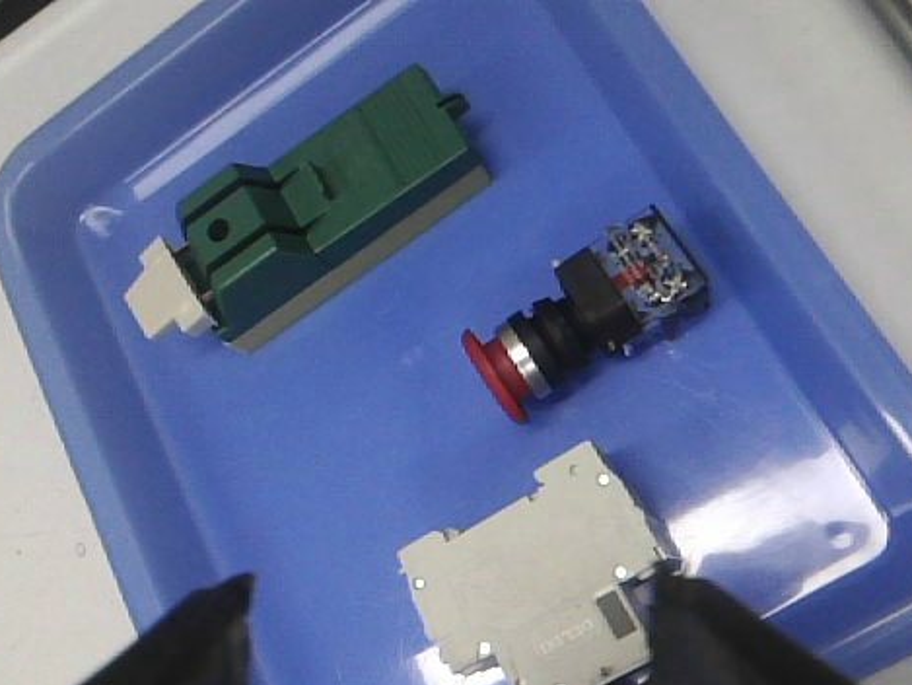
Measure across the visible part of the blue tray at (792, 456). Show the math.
True size ~ 26.1 cm
Opposite edges: (109, 553), (789, 213)
Apparent size = sqrt((789 - 109)**2 + (553 - 213)**2) = 760 px
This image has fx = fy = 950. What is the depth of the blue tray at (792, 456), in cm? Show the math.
Distance = focal length * true size / apparent size = 950 * 26.1 / 760 = 32.6 cm
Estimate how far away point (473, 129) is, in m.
0.36
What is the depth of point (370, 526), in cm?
35.0
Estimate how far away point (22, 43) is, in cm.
45.0
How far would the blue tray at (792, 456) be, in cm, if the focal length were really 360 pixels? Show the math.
Distance = focal length * true size / apparent size = 360 * 26.1 / 760 = 12.4 cm
